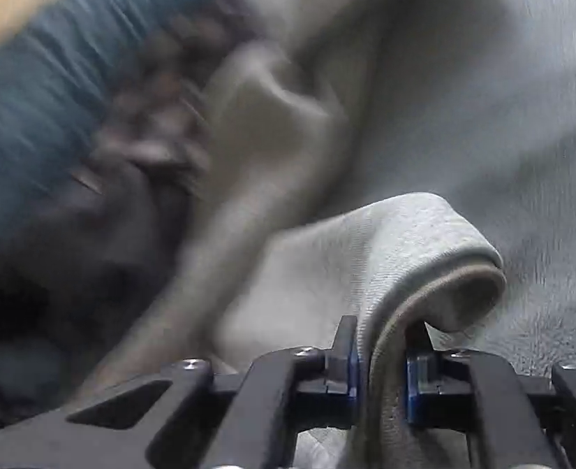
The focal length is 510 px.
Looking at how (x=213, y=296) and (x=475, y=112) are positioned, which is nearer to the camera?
(x=475, y=112)

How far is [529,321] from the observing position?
0.182 m

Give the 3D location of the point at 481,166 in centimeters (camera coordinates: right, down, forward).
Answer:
(9.8, -3.4, 25.2)

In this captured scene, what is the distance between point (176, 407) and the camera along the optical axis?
0.080 m

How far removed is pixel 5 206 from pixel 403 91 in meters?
0.533

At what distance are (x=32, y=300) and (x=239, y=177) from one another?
0.453 meters

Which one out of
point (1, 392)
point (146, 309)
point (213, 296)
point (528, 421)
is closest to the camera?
point (528, 421)

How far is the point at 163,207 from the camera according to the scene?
415 millimetres

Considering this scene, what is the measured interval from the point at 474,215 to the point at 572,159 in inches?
2.14

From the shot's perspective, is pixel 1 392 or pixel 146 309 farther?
pixel 1 392

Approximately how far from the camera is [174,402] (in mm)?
81

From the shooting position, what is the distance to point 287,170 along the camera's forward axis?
0.354m

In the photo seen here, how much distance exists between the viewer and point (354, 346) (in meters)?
0.112

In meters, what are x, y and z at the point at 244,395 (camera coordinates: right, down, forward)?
(-0.008, 0.027, 0.085)

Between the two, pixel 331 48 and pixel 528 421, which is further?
pixel 331 48

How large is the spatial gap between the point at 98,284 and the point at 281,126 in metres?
0.211

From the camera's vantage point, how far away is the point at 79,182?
1.572 feet

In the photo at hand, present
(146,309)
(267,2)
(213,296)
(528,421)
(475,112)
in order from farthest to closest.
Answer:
(267,2)
(146,309)
(213,296)
(475,112)
(528,421)

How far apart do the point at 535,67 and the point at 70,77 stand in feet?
2.226

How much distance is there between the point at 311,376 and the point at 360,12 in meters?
0.345

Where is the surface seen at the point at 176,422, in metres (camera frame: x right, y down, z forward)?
(-0.018, 0.029, 0.076)

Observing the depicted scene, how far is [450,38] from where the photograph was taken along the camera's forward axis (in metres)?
0.335

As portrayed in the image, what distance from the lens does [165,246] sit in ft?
1.289
